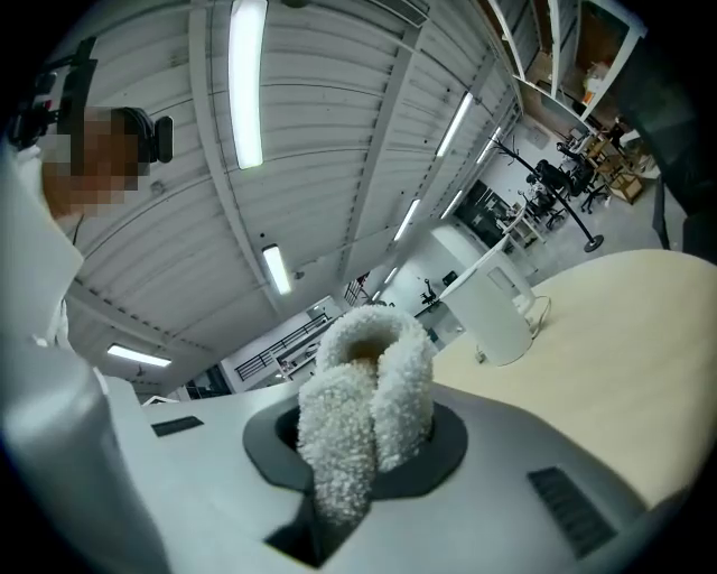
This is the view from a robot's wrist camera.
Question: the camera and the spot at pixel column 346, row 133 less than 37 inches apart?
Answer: No.

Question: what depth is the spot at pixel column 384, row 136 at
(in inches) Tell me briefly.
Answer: The camera is 65.4 inches from the spot at pixel column 384, row 136.

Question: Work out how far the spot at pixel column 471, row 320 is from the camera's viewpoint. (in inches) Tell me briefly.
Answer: Close to 14.7 inches.

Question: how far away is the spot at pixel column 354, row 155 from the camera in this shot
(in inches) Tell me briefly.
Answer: Depth: 74.7 inches.

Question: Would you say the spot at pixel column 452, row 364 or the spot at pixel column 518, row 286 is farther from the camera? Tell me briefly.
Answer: Farther: the spot at pixel column 452, row 364

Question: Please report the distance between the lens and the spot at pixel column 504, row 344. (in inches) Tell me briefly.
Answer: Estimated at 12.6 inches.

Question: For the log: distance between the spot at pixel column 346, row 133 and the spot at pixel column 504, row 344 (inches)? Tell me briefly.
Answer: Roughly 94.6 inches.

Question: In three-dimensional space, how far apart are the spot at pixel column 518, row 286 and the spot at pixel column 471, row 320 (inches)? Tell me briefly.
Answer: Just about 5.5 inches.

